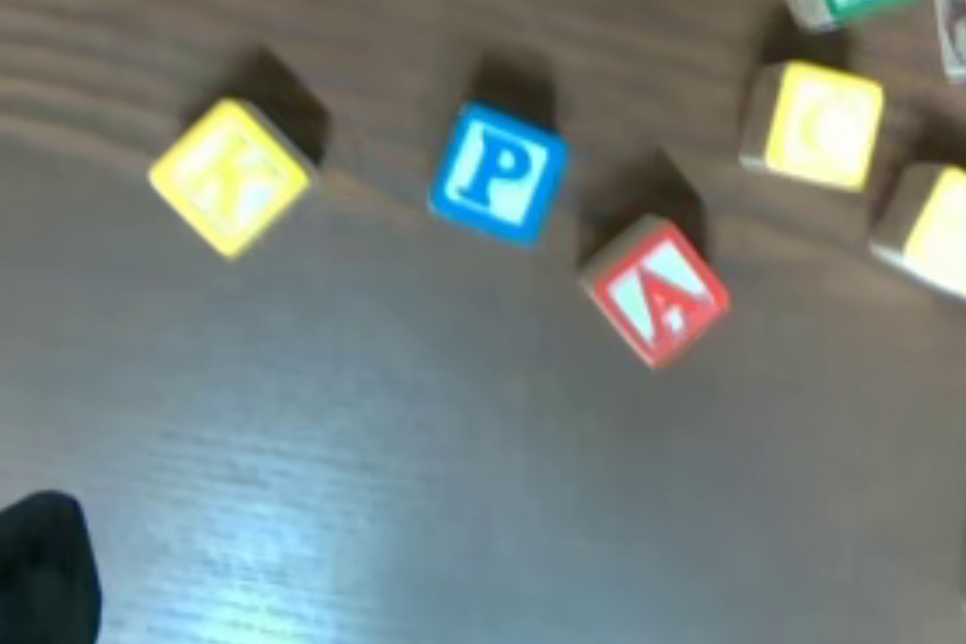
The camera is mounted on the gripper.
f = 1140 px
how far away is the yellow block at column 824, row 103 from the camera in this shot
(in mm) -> 323 mm
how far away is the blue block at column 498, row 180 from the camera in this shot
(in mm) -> 310 mm
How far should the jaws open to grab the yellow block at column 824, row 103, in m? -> 0.029 m
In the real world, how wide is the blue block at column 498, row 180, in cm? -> 3.1 cm
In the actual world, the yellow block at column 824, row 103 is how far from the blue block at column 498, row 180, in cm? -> 9.4 cm
